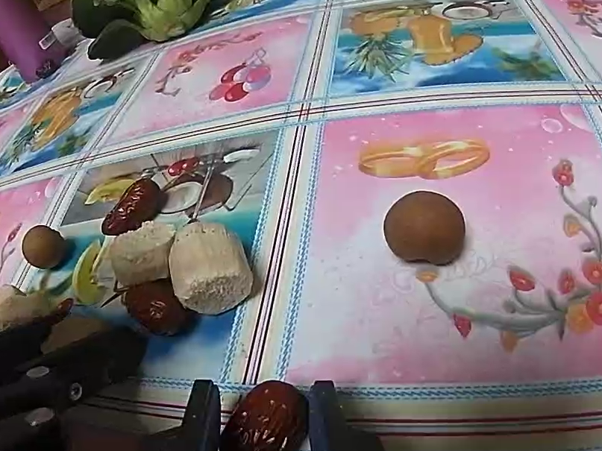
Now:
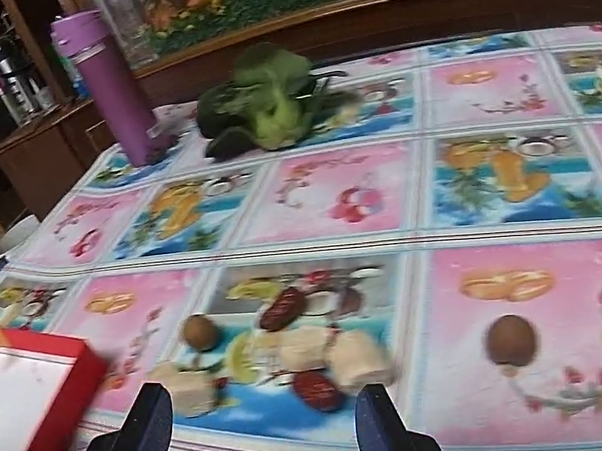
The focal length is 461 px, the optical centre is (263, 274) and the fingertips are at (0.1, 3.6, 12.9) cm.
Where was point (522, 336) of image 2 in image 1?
[443, 222]
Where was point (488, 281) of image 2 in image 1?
[397, 154]
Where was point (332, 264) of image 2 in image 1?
[201, 149]
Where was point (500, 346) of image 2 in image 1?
[410, 236]
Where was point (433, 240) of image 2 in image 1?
[326, 110]
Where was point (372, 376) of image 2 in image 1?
[220, 285]
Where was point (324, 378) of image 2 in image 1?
[165, 291]
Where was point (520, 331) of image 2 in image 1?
[440, 216]
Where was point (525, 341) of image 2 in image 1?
[448, 230]
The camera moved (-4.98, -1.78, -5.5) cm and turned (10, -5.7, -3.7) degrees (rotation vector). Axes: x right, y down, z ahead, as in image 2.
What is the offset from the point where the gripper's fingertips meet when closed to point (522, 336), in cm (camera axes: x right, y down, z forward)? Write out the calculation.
Same point in image 1: (443, 222)
Lens distortion: too large to triangulate
Depth by eye ≈ 18.2 cm
Right of the camera ≈ 11.7 cm
Down from the camera ≈ 2.8 cm
From the fingertips = (right, down, depth) − fingertips = (11.7, 2.8, 18.2) − (0.1, 3.6, 12.9) = (11.6, -0.8, 5.3) cm
Is that point where the fingertips would close? no
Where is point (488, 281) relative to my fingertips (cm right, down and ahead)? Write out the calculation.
Same point in image 1: (397, 154)
Lens distortion: too large to triangulate
Depth by eye ≈ 23.5 cm
Right of the camera ≈ 12.6 cm
Down from the camera ≈ 0.4 cm
From the fingertips = (right, down, depth) − fingertips = (12.6, 0.4, 23.5) − (0.1, 3.6, 12.9) = (12.5, -3.2, 10.6) cm
Is that point where the fingertips would close? no
